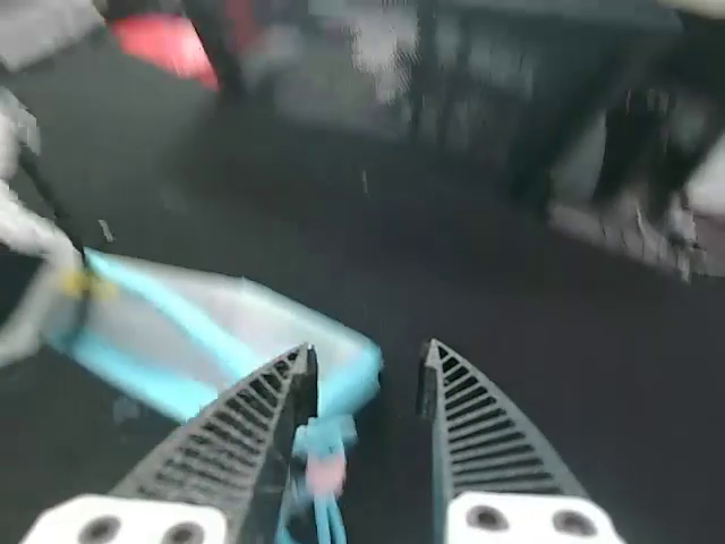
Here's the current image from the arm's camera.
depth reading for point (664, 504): 12.5 in
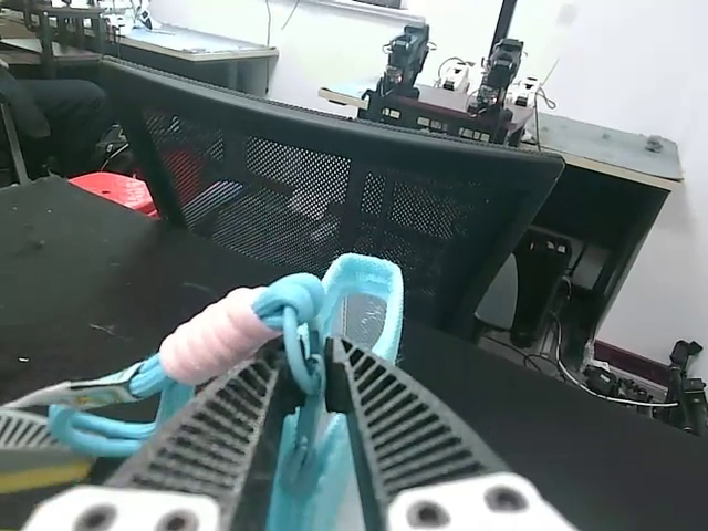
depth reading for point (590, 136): 56.3 in
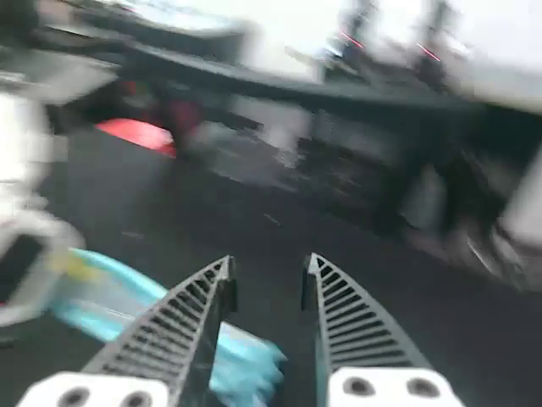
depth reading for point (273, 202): 23.0 in
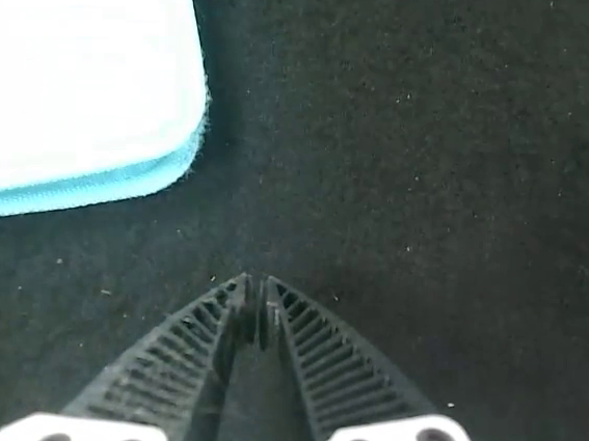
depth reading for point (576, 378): 6.2 in
